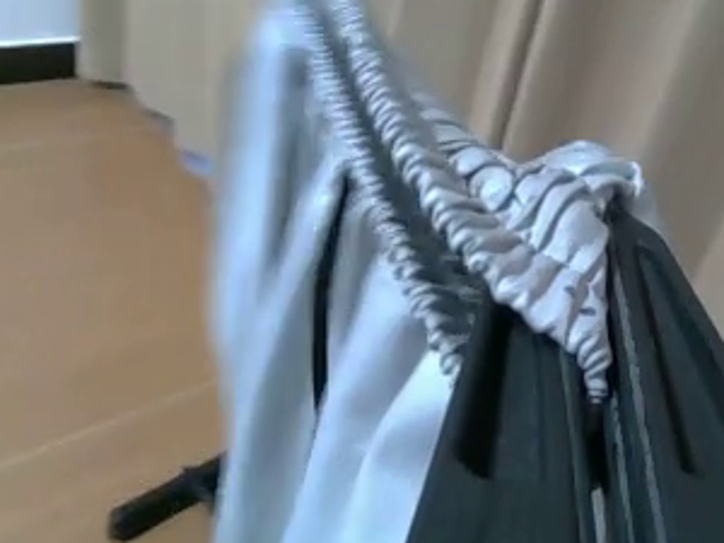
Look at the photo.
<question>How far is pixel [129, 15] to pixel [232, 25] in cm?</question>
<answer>24 cm</answer>
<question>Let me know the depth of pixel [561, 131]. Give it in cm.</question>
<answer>86 cm</answer>
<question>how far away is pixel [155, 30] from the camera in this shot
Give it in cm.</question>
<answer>143 cm</answer>
